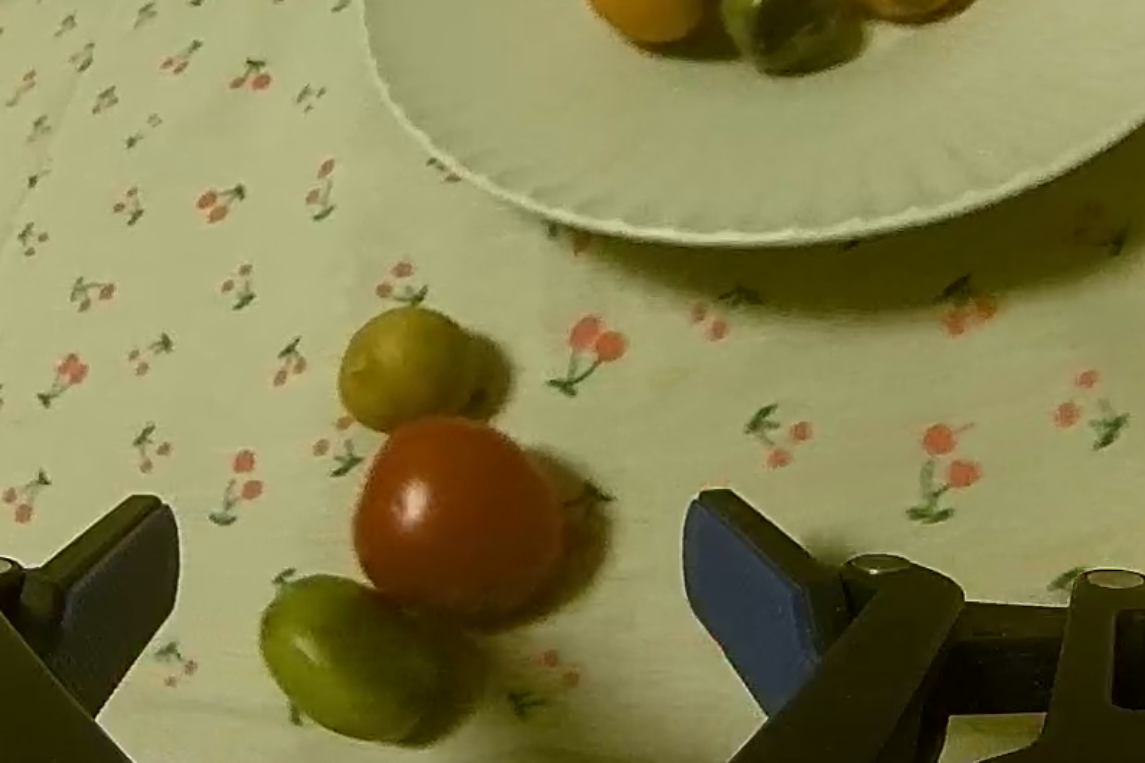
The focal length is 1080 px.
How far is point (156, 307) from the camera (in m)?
0.290
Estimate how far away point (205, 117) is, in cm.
32.4
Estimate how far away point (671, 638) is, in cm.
18.0
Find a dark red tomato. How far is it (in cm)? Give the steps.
Location: (459, 522)
Endpoints: (363, 487), (563, 551)
Size in the image = √((563 − 363)² + (551 − 487)²) = 210 px
Physical size ≈ 3.8 cm
Depth = focal length × physical size ÷ size in the image = 1080 × 3.8 ÷ 210 = 19.5 cm
